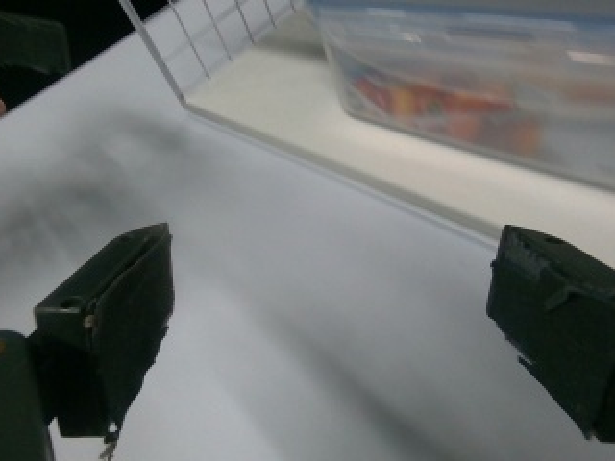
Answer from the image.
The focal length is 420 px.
Prompt: Guess how far the surface at (287, 33) is from the lens. Round it.
Response: 33 cm.

Prompt: Depth-wise, the surface at (95, 154) or the surface at (581, 438): which comes first?
Response: The surface at (581, 438).

Prompt: How much distance separates the camera from the surface at (435, 436)? Round it.
Response: 14 cm.

Prompt: I'd like the distance from the camera to the surface at (241, 50). Round it.
Response: 35 cm.

Prompt: how far between the surface at (312, 137) and the surface at (581, 438)
Round it.
Response: 18 cm.

